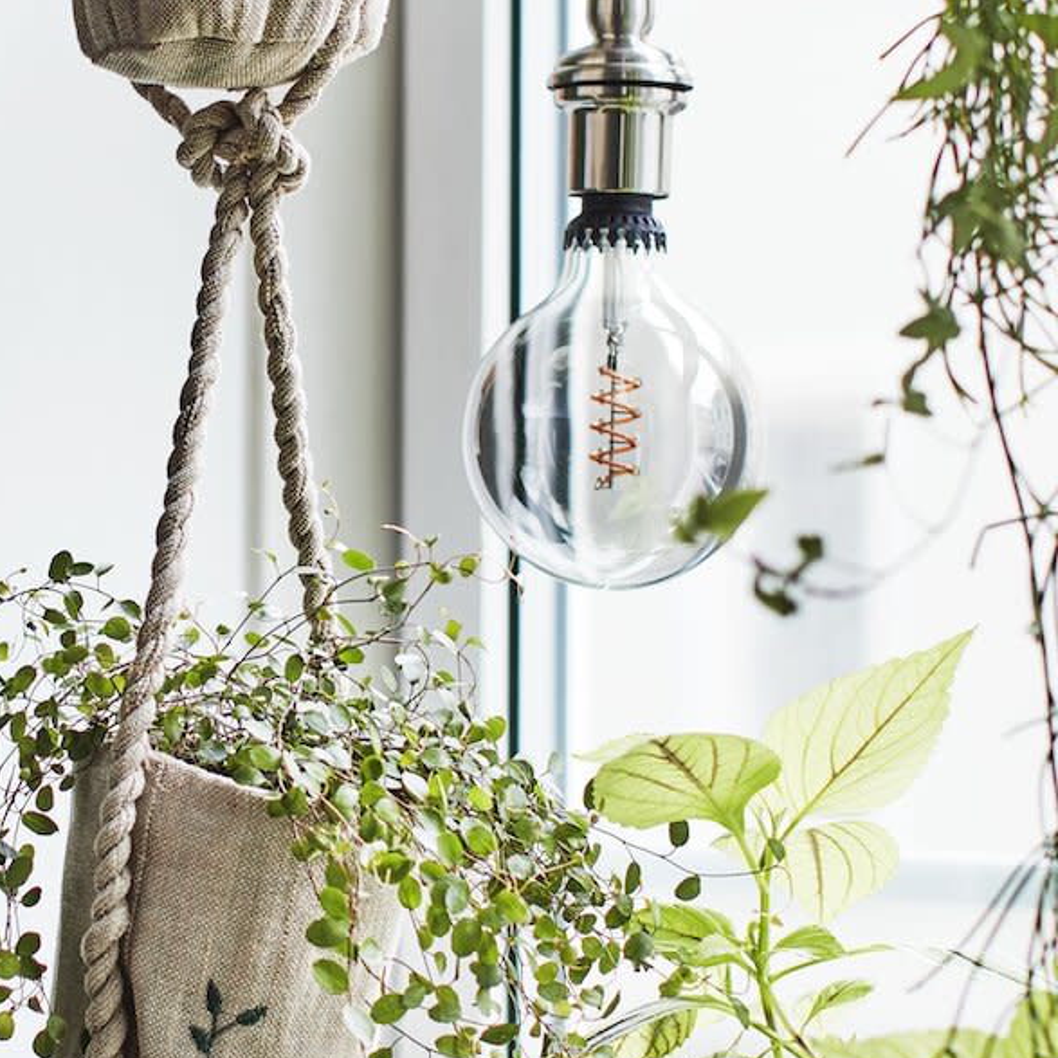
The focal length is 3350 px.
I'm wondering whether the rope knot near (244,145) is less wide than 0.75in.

no

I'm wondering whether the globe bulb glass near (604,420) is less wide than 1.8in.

no

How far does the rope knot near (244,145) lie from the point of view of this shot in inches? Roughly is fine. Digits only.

43

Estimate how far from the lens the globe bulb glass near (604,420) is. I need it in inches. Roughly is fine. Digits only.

43

